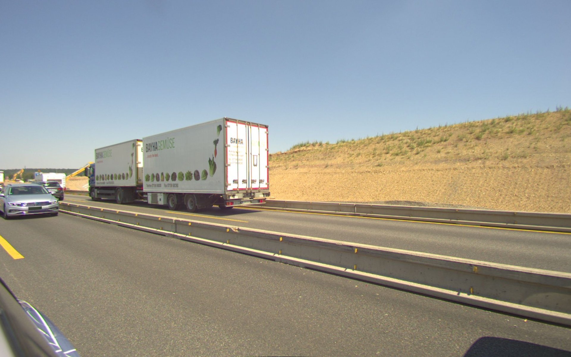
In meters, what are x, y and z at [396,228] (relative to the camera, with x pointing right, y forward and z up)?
(3.43, 8.82, -1.48)

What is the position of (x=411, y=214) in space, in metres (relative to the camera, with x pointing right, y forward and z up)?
(4.74, 10.79, -1.33)

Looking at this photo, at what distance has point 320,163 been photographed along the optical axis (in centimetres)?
5541

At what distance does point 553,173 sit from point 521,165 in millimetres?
2810

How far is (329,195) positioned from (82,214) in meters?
30.9

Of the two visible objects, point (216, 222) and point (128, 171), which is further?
point (128, 171)

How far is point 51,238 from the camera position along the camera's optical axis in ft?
26.0

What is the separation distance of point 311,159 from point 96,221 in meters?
49.4

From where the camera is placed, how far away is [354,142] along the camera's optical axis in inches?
2240

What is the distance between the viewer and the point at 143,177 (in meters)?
17.8

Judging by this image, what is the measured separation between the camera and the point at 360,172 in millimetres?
41922

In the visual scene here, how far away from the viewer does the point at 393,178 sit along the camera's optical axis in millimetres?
37377

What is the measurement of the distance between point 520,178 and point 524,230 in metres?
26.3

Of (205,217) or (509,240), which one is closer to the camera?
(509,240)

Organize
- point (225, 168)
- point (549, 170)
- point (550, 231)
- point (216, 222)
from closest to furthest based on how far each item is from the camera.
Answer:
point (550, 231) → point (216, 222) → point (225, 168) → point (549, 170)

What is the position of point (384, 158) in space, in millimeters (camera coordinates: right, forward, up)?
(16463, 47428, 2929)

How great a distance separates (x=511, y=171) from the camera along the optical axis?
30283 mm

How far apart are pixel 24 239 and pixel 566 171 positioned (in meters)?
38.5

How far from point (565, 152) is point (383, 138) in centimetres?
2623

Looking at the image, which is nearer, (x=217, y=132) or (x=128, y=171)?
(x=217, y=132)

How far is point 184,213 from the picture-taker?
1385cm

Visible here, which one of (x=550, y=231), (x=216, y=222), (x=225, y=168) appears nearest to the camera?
(x=550, y=231)

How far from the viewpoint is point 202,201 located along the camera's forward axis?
1343 centimetres
